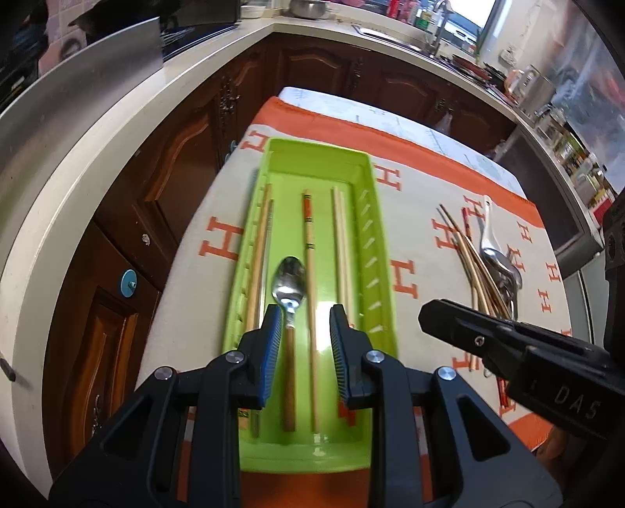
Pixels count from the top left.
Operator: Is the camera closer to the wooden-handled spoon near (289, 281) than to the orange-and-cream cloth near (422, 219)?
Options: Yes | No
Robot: Yes
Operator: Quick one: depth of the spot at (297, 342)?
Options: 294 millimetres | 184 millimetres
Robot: 184 millimetres
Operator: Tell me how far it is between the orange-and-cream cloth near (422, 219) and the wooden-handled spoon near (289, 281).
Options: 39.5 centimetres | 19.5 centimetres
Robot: 19.5 centimetres
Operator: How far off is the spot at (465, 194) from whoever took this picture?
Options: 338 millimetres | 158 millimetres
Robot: 338 millimetres
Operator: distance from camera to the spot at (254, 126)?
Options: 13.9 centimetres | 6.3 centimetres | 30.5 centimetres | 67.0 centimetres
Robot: 30.5 centimetres
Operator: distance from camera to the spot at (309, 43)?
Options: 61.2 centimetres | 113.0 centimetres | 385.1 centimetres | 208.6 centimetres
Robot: 61.2 centimetres
